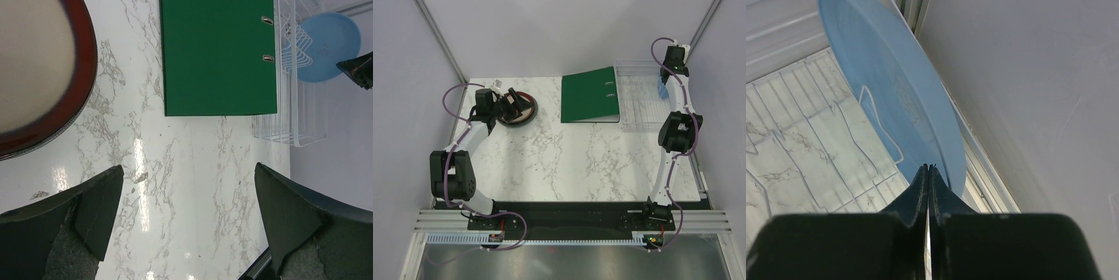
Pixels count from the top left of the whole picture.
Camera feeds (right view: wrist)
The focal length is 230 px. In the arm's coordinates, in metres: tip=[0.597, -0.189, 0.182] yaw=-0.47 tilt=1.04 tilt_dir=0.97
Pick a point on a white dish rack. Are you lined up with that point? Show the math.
White dish rack: pixel (798, 134)
Where the gripper would land if lowered vertically: (928, 172)
Error right in the picture ≈ -0.130 m
Error up in the picture ≈ 0.049 m
Picture right, in the arm's axes = (cos(yaw), sin(yaw)) = (cos(-0.47), sin(-0.47)) = (0.892, -0.453)
Picture up, in the arm's axes = (-sin(yaw), cos(yaw)) = (0.453, 0.892)
Move = error right · picture right + error up · picture up = -0.130 · (0.892, -0.453) + 0.049 · (0.453, 0.892) = (-0.094, 0.103) m
Target = tip + move = (0.597, -0.189) + (-0.094, 0.103) = (0.503, -0.086) m
Distance to move = √((-0.094)² + 0.103²) = 0.139 m
Lined up (within 0.02 m)? 0.139 ≥ 0.02, so no
